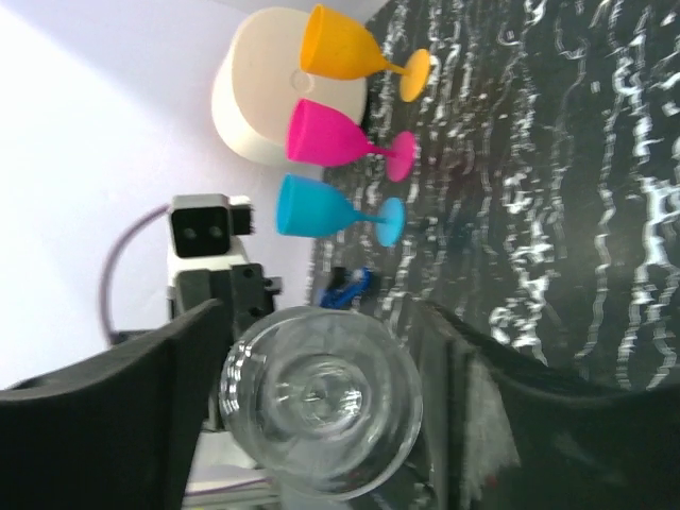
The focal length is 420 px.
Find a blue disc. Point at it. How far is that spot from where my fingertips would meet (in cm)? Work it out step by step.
Where the fingertips would meet: at (318, 306), depth ≈ 14.9 cm
Blue disc: at (388, 231), depth ≈ 62.7 cm
Forward = object depth − fingertip depth = 62.7 − 14.9 = 47.8 cm
Right of the fingertips ≈ 7.9 cm
Down from the fingertips ≈ -5.8 cm
Straight-line distance = √(forward² + right² + down²) = √(47.8² + 7.9² + (-5.8)²) = 48.8 cm
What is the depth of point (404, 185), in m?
0.60
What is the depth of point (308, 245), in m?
0.96
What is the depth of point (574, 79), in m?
0.36
